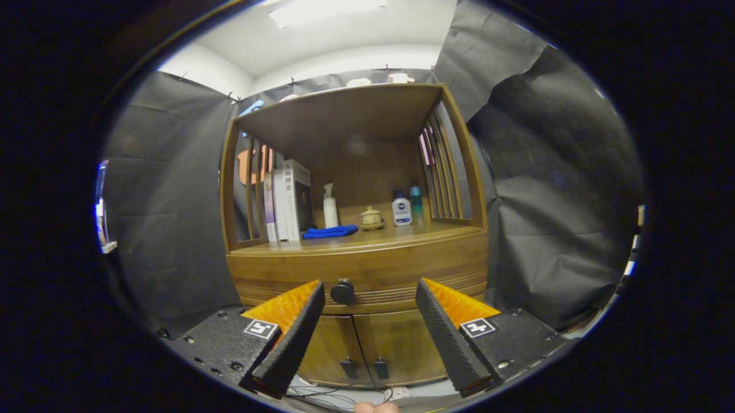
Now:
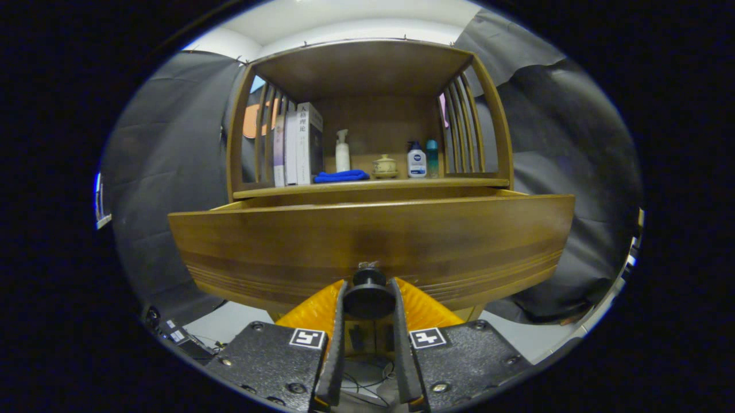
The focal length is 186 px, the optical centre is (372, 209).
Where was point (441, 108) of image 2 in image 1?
[422, 149]
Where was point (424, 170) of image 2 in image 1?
[408, 217]
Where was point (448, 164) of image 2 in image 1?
[433, 208]
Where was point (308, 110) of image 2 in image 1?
[292, 167]
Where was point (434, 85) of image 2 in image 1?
[412, 126]
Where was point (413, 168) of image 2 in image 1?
[398, 217]
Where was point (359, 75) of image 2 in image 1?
[337, 127]
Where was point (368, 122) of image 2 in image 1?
[352, 173]
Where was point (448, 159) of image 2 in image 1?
[432, 203]
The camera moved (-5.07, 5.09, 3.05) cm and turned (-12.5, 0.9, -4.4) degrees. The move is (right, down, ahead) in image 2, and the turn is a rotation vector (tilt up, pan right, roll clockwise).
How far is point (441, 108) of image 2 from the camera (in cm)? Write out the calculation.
Same point in image 1: (422, 149)
Lens distortion: too large to triangulate
Estimated depth ≈ 50.5 cm
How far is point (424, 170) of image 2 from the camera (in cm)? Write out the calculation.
Same point in image 1: (408, 217)
Lens distortion: too large to triangulate
Estimated depth ≈ 57.7 cm
